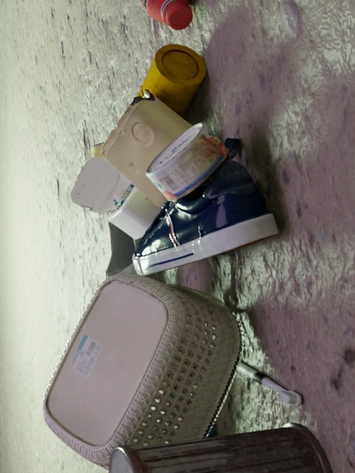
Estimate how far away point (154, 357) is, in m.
0.816
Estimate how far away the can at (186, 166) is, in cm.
80.3
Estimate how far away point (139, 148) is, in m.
0.908
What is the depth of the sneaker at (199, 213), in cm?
89.9
